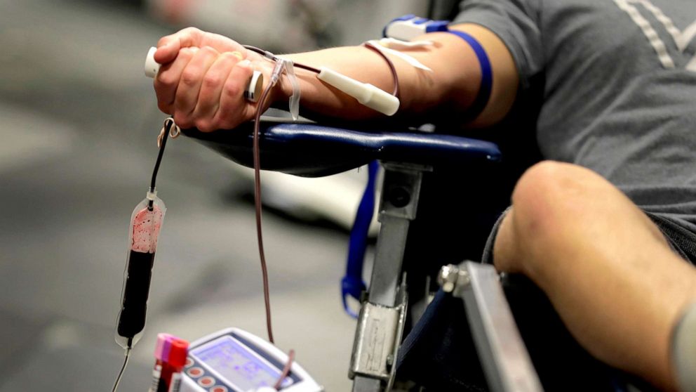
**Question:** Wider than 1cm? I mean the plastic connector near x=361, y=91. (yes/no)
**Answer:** Yes

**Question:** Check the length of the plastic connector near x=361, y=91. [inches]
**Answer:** 3.9in

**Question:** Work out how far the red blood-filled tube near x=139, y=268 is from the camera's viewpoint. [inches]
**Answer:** 43.4in

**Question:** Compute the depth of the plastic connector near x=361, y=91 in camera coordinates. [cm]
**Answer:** 110.6cm

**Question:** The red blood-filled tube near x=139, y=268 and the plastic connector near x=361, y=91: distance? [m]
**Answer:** 0.322m

